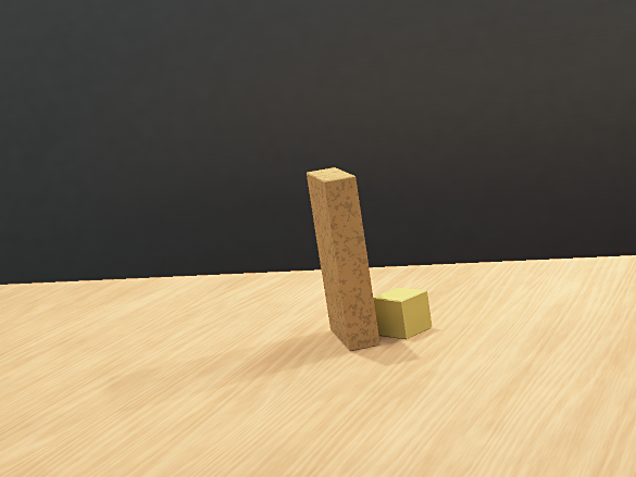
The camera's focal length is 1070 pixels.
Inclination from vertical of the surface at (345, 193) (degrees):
0
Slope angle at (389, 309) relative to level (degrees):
90
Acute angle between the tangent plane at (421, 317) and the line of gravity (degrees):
0
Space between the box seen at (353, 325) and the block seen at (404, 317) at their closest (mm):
4
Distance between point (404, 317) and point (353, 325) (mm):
39
